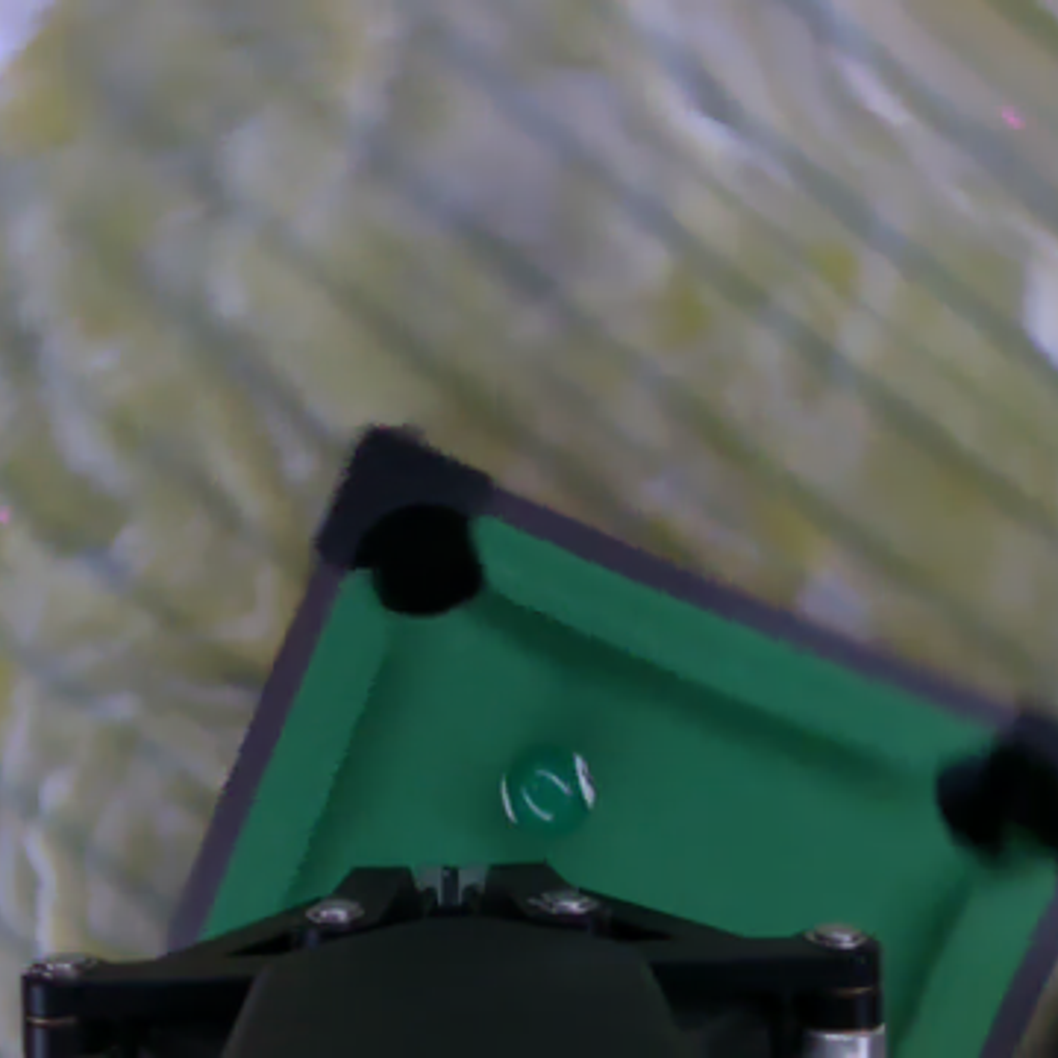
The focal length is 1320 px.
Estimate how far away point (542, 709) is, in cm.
38.7
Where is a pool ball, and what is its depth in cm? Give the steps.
Pixel: (545, 780)
Opposite edges: (504, 782), (594, 800)
Size in the image = sqrt((594 - 504)^2 + (800 - 782)^2) = 92 px
Real size ≈ 2.6 cm
Depth = focal length * real size / size in the image = 1320 * 2.6 / 92 = 37.3 cm
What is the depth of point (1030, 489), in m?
0.427
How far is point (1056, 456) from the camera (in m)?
0.426
